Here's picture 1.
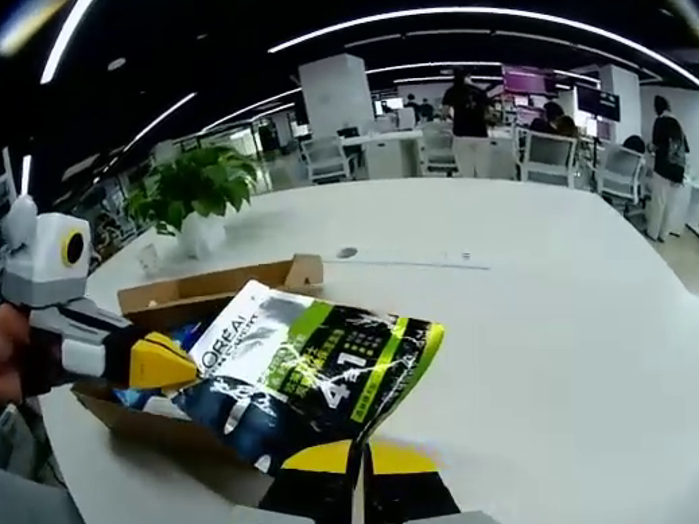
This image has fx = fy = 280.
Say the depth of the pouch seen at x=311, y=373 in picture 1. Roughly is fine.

around 15 centimetres

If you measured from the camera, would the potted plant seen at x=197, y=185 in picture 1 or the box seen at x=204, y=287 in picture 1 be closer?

the box

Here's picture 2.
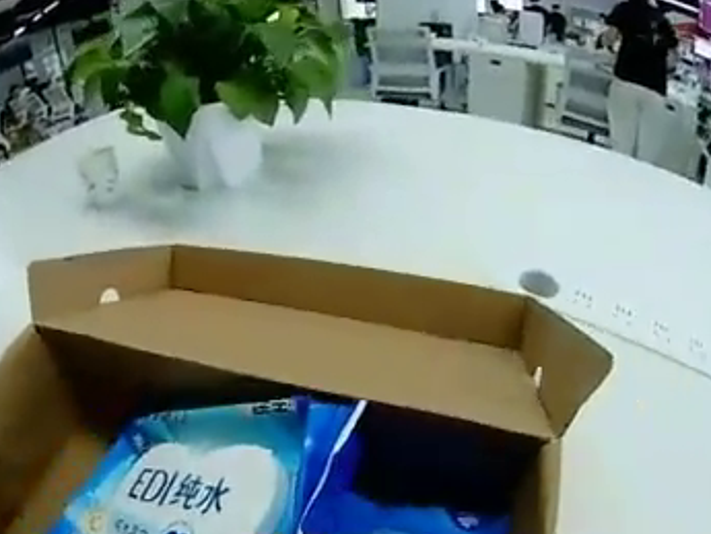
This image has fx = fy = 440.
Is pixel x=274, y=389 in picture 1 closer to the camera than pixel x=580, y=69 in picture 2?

yes

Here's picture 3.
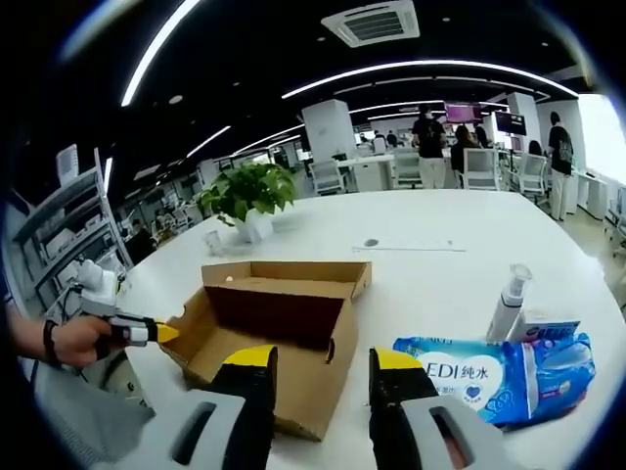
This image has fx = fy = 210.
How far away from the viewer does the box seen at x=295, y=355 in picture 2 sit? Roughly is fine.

around 22 centimetres

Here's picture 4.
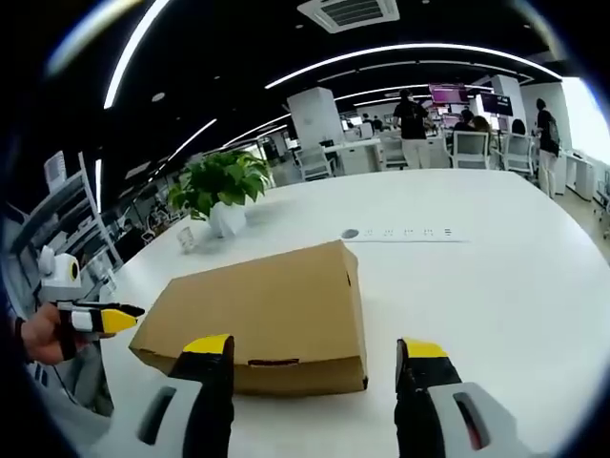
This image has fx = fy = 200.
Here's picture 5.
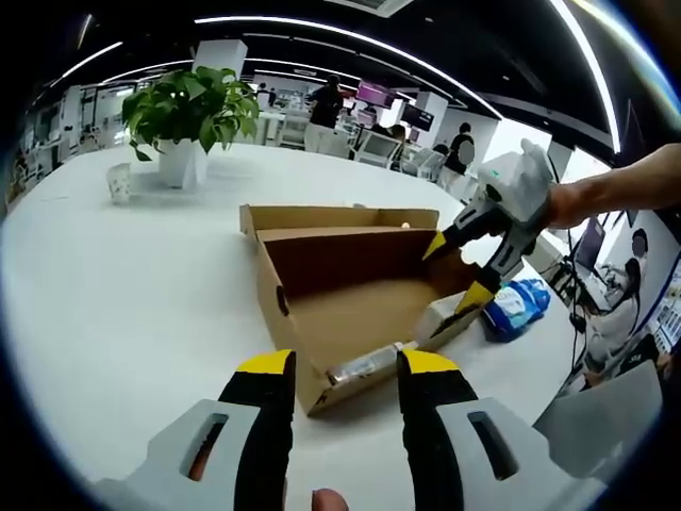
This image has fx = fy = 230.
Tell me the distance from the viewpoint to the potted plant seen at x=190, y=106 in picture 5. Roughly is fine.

around 29 centimetres

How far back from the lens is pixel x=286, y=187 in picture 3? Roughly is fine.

around 71 centimetres

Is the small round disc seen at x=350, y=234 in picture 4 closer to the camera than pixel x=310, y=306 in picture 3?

no

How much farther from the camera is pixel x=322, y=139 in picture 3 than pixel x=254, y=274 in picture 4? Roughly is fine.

463 centimetres

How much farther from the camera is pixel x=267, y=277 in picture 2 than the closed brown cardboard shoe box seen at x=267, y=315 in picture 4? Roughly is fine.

18 centimetres

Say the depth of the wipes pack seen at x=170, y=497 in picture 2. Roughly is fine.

around 14 centimetres

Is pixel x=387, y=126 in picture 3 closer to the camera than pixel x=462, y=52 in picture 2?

no

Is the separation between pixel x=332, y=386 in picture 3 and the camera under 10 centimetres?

no

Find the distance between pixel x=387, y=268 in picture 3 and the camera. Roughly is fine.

around 43 centimetres

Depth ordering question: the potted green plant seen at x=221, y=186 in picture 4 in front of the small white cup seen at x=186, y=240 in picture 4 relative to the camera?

yes

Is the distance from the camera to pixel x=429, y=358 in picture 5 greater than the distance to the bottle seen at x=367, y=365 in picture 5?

no

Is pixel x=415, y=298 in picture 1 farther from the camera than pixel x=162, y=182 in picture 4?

no

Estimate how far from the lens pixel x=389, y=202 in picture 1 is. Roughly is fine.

around 76 centimetres

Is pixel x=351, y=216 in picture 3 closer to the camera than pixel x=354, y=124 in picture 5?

yes

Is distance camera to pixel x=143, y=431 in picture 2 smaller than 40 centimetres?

yes

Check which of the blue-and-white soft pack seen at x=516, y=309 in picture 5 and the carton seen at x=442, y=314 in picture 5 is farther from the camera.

the blue-and-white soft pack

